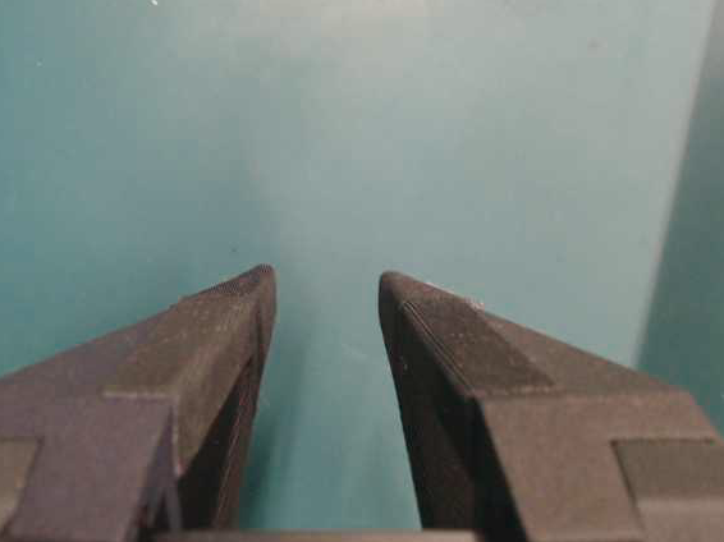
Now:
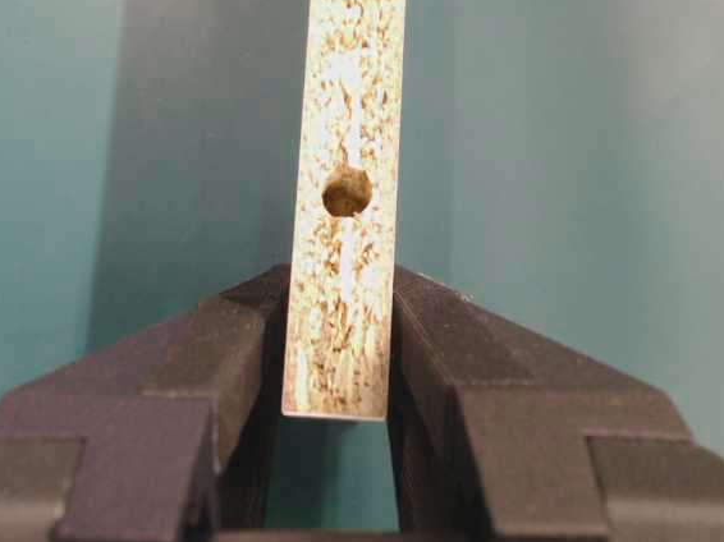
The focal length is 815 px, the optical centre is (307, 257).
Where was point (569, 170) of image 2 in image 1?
out of view
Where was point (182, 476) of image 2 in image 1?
on the gripper
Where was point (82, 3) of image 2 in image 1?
[624, 253]
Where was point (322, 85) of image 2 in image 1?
out of view
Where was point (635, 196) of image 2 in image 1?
out of view
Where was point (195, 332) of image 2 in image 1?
on the gripper
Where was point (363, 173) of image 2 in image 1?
out of view
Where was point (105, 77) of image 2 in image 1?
[638, 328]
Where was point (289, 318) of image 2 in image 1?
moved
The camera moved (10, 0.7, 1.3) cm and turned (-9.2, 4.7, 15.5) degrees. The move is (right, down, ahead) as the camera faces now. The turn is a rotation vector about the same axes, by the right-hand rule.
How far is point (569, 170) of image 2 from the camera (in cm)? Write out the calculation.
Same point in image 1: out of view, so can't triangulate
Depth by eye ≈ 17.4 cm
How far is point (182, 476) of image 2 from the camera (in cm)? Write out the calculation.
Same point in image 1: it moves with the camera, so can't triangulate
Depth by eye ≈ 7.3 cm
